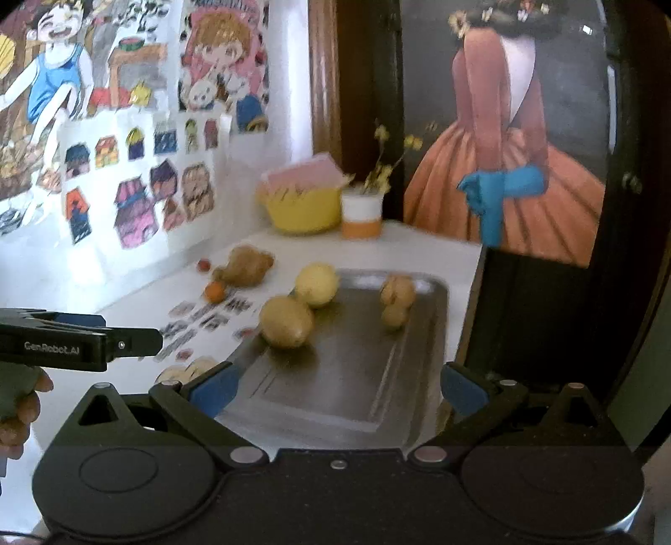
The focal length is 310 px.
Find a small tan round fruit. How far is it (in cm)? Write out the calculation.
Position in the image: (285, 318)
Endpoints: (259, 322), (313, 322)
Apparent size = 313 - 259 = 54 px
True size ~ 5.5 cm
Depth = focal length * true size / apparent size = 310 * 5.5 / 54 = 31.6 cm
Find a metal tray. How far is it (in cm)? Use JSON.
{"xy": [355, 388], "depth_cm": 27.1}
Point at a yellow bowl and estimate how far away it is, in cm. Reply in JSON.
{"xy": [306, 212], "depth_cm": 60.8}
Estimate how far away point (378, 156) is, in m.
0.875
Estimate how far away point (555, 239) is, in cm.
71.8
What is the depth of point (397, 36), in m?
0.666
